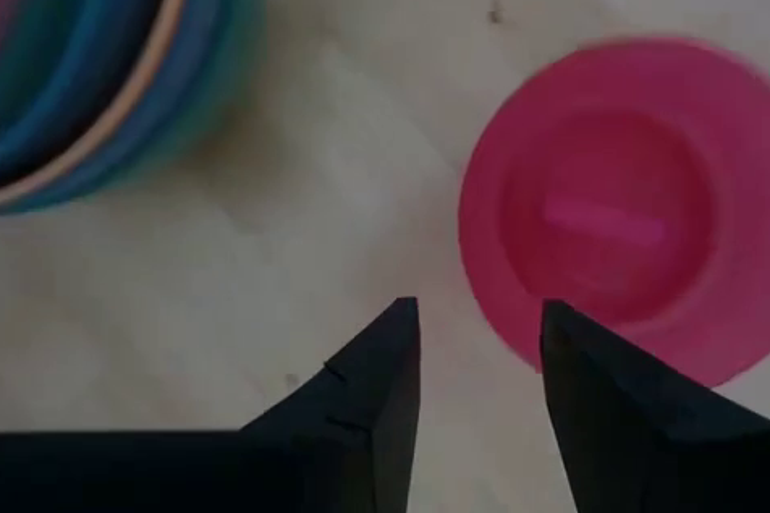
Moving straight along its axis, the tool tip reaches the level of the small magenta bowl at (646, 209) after 10.9 cm.
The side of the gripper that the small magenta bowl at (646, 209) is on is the right.
